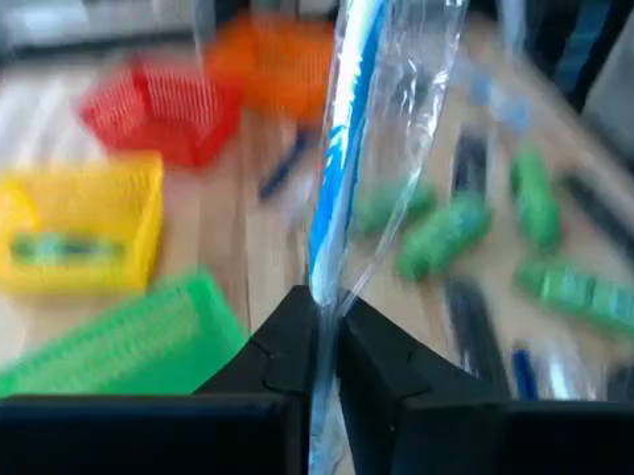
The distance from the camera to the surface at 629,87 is 79.8 in.
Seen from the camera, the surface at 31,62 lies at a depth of 23.4 in.
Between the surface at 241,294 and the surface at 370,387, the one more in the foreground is the surface at 370,387.
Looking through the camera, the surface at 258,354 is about 2.7 in away.
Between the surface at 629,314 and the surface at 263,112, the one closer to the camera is the surface at 629,314.
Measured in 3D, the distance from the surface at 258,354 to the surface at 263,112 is 18.2 in.
